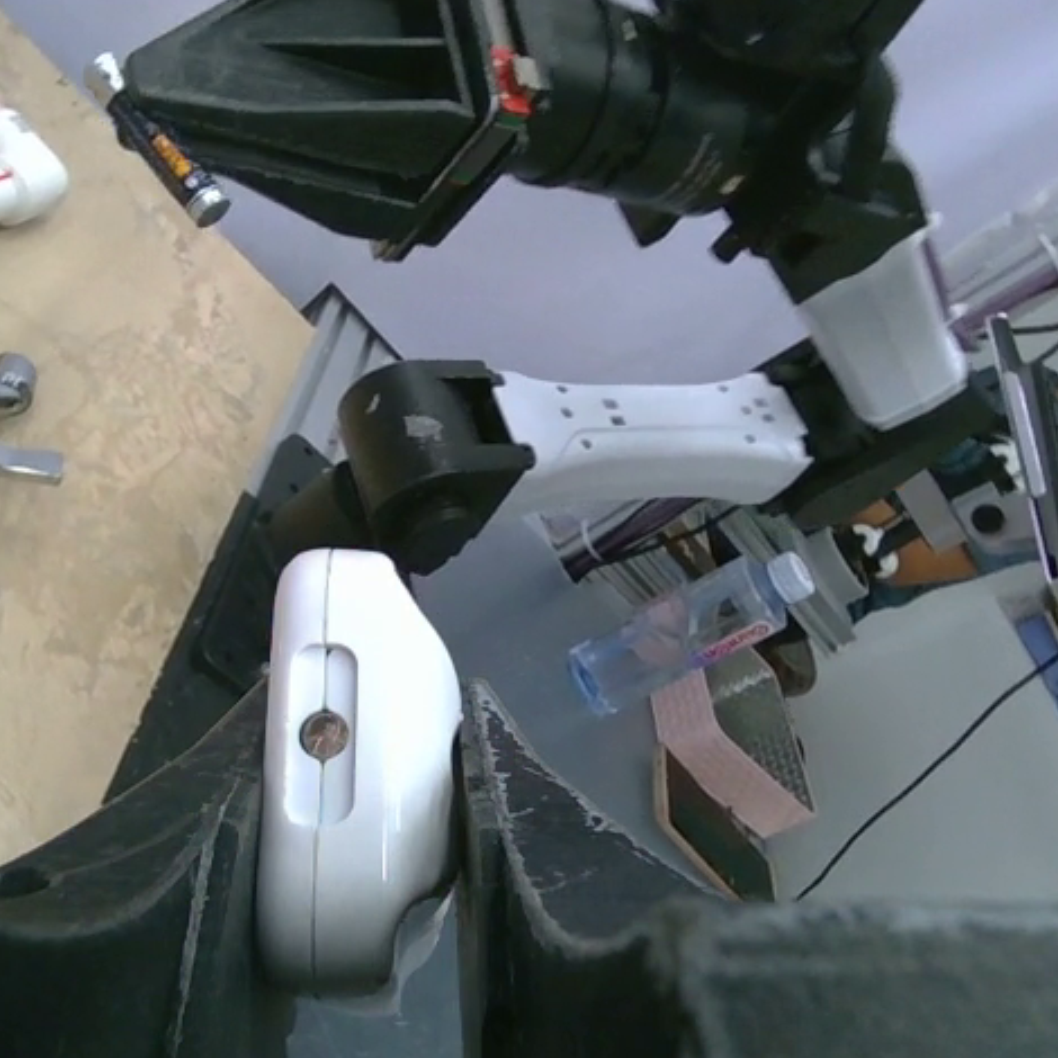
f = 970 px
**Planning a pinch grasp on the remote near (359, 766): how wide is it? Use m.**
0.020

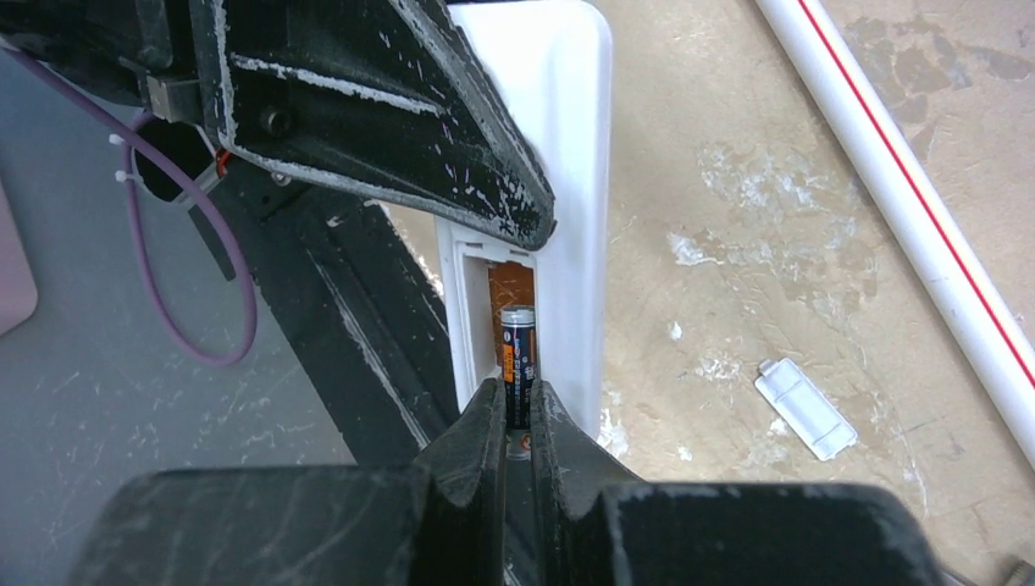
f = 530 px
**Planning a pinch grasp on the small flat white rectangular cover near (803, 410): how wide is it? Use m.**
0.025

